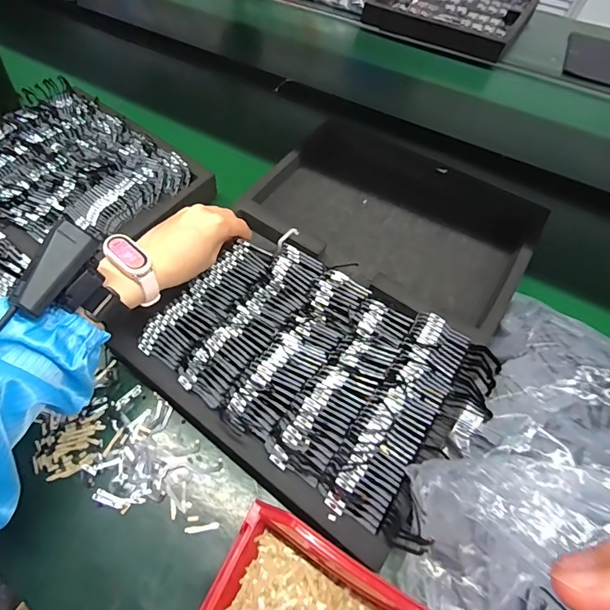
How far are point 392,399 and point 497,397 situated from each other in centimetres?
8.7

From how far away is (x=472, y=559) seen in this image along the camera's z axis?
33.1 centimetres

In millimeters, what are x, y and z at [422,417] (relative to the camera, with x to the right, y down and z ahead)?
(91, 88, 362)

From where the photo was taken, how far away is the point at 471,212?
1.711 ft

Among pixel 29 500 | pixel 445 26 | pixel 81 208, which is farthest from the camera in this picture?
pixel 445 26

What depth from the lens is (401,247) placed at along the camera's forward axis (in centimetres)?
49.2

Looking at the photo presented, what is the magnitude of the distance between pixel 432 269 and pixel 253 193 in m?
0.221

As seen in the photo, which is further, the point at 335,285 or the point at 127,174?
the point at 127,174

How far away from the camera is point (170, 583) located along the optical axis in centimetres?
31.5

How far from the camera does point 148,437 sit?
360mm

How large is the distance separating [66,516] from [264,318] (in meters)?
0.227

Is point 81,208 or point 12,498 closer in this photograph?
point 12,498

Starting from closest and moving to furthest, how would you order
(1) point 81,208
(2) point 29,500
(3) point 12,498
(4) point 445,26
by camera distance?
(3) point 12,498 → (2) point 29,500 → (1) point 81,208 → (4) point 445,26

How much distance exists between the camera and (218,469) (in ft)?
1.175

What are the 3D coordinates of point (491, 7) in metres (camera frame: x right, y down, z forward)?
(0.427, -0.698, 0.957)

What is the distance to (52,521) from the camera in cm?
31.6

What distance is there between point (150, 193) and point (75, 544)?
35.3cm

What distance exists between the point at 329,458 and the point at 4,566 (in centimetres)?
25.7

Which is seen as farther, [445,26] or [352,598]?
[445,26]

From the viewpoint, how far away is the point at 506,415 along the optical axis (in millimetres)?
365

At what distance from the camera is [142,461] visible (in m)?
0.349

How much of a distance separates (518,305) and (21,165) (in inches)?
22.89

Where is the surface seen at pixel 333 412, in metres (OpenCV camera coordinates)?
(0.020, 0.085, 0.355)
